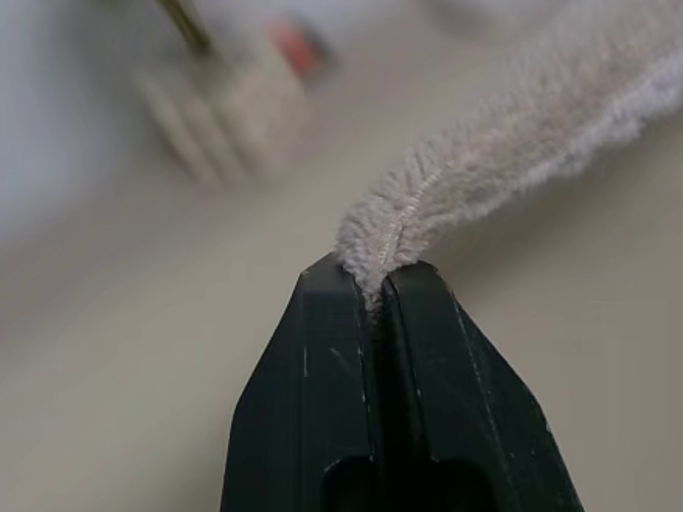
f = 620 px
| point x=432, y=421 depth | 64 mm |
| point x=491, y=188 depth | 98 mm |
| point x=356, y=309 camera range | 78 mm |
